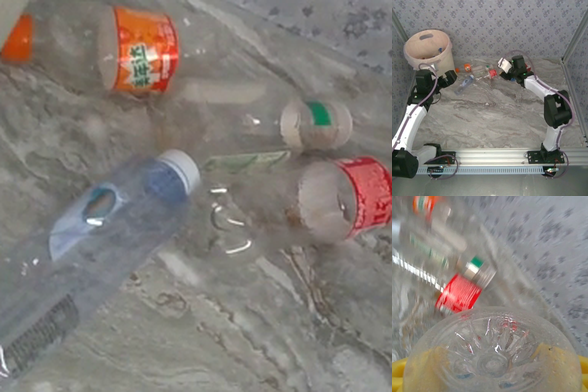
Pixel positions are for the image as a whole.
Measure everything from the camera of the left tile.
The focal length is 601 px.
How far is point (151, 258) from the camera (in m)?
0.39
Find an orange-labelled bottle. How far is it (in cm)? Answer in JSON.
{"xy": [122, 46], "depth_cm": 39.7}
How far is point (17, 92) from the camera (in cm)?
39.2
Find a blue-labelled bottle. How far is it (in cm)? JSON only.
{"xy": [70, 266], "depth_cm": 35.9}
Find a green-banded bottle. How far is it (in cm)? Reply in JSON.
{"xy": [281, 122], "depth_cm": 47.9}
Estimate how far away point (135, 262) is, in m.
0.38
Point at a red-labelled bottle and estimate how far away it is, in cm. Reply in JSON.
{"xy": [351, 197], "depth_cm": 44.0}
